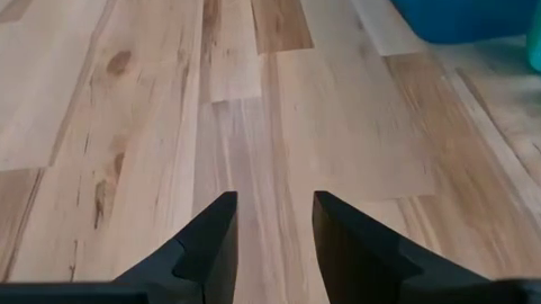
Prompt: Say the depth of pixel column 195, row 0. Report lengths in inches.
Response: 13.4 inches

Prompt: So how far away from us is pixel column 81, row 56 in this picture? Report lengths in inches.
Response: 11.4 inches

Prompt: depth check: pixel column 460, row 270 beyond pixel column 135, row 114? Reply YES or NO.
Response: NO

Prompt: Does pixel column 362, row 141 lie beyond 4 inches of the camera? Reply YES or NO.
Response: YES

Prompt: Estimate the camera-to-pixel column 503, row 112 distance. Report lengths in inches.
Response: 9.1 inches

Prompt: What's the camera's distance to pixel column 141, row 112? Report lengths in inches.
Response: 9.6 inches

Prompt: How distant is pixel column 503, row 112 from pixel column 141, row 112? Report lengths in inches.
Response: 9.0 inches

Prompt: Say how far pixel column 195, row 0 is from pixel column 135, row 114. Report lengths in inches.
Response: 6.1 inches

